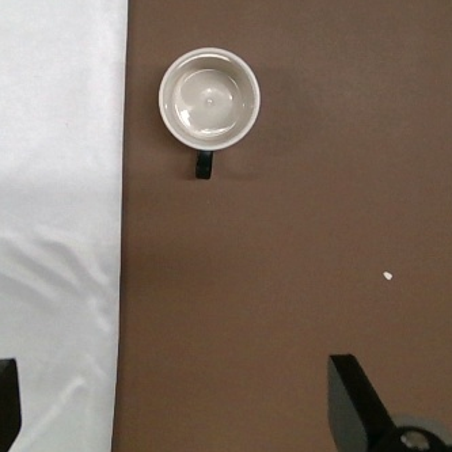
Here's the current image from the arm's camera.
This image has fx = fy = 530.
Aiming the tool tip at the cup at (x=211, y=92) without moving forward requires 1.7 cm right and 9.9 cm up.
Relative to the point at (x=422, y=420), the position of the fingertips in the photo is higher.
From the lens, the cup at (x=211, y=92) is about 57.0 cm away.
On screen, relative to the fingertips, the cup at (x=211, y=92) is higher.
